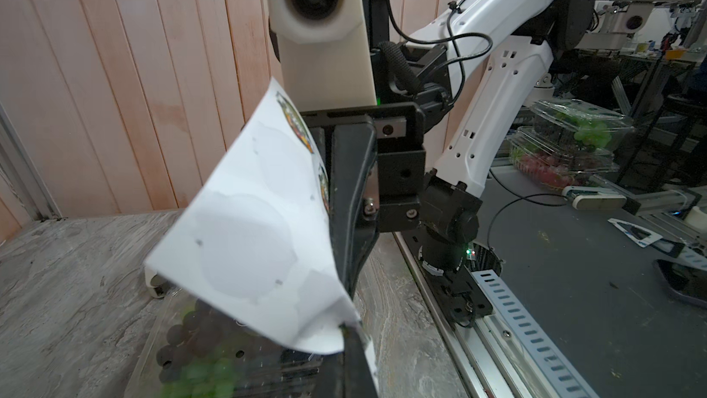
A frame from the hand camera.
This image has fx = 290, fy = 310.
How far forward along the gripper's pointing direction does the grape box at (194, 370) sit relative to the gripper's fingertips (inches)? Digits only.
4.2

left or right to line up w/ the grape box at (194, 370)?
left

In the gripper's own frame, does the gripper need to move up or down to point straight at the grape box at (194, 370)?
down

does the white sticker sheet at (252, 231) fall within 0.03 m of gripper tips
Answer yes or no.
no

